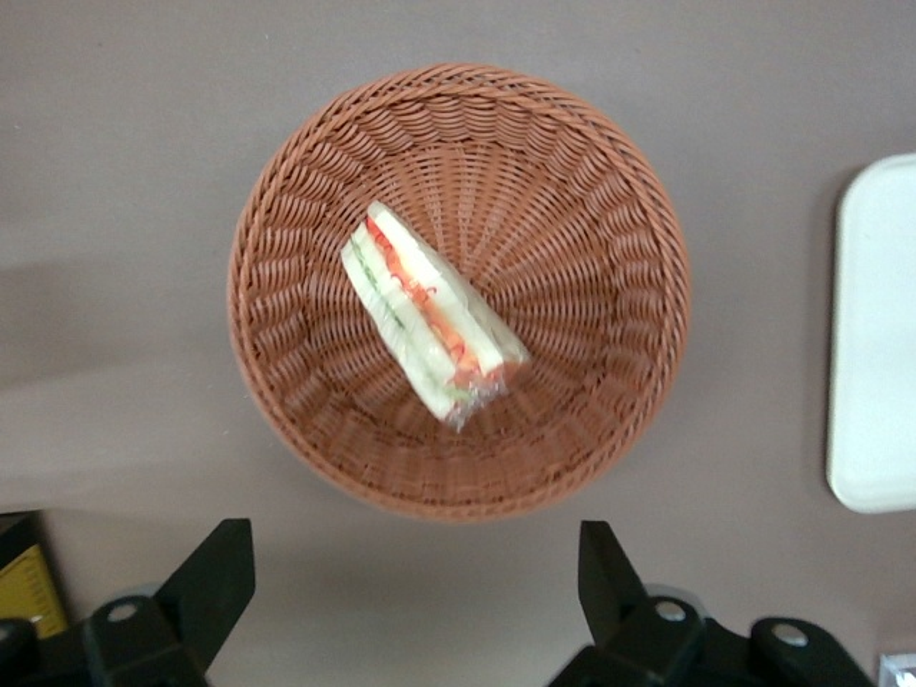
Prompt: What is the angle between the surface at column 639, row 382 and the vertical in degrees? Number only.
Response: 26

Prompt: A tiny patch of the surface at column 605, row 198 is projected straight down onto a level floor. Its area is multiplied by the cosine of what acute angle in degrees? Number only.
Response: 63

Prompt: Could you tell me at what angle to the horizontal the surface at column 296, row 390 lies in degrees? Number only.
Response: 60

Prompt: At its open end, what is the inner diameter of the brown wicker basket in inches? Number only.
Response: 11

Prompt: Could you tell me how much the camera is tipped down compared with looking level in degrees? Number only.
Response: 76

